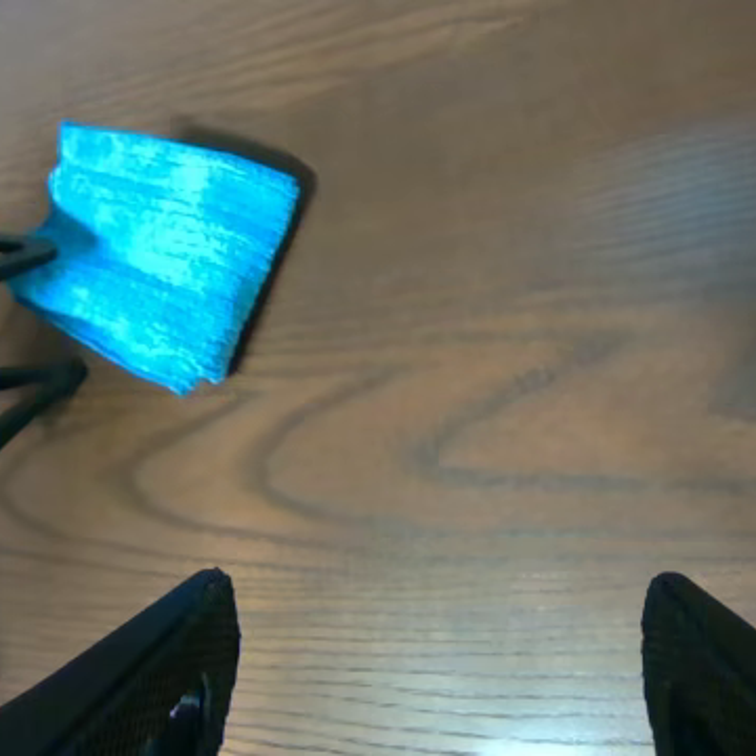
**What's the fingertip-to-target distance if the target is the blue cloth at (166, 227)?**
32.7 cm

